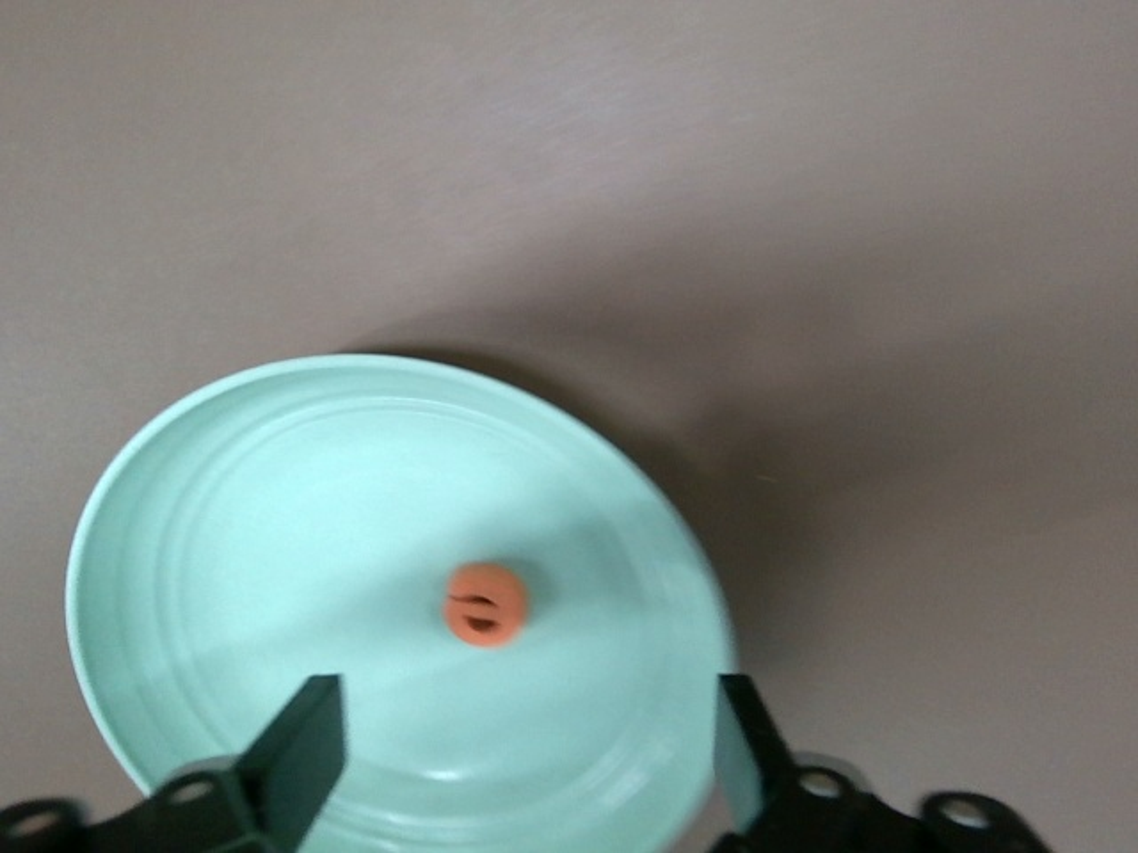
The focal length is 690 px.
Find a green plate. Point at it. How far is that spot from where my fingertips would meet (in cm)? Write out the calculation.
Where the fingertips would meet: pixel (531, 694), depth ≈ 16.4 cm
Green plate: pixel (216, 535), depth ≈ 21.2 cm
Ahead = object depth − fingertip depth = 21.2 − 16.4 = 4.8 cm
Right of the fingertips ≈ -10.1 cm
Down from the fingertips ≈ -3.1 cm
Straight-line distance = √(ahead² + right² + down²) = √(4.8² + (-10.1)² + (-3.1)²) = 11.6 cm
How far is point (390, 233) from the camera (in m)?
0.187
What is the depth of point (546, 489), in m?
0.198
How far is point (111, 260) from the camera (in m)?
0.195
